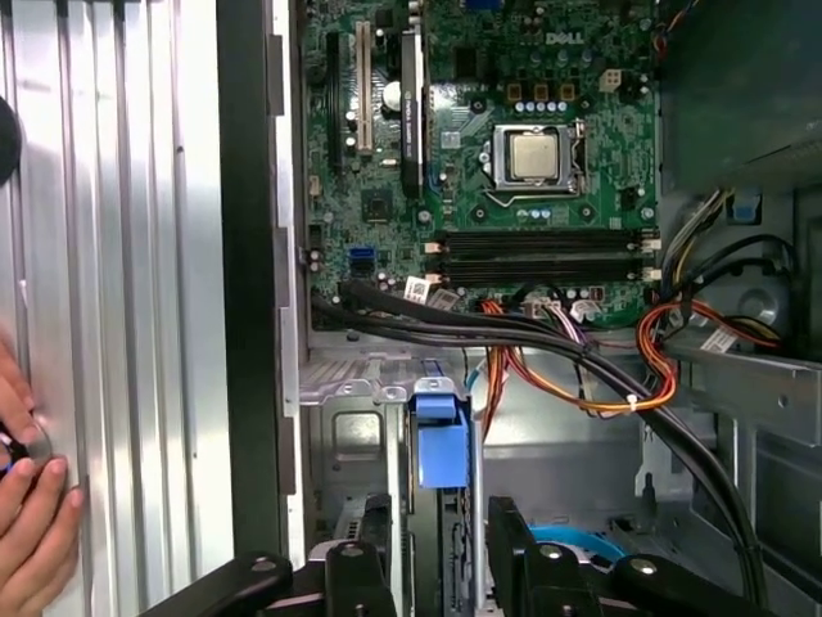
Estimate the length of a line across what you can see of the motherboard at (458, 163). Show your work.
Real span ≈ 24.3 cm
Edge pixels: (308, 163), (655, 163)
Span in pixels = 655 - 308 = 347 px
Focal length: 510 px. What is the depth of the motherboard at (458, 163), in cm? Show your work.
Distance = focal length * real span / span in pixels = 510 * 24.3 / 347 = 35.7 cm
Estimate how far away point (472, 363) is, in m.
0.332
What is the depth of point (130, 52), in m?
0.363
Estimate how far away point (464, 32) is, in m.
0.349
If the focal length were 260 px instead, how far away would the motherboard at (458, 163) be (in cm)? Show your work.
Distance = focal length * real span / span in pixels = 260 * 24.3 / 347 = 18.2 cm
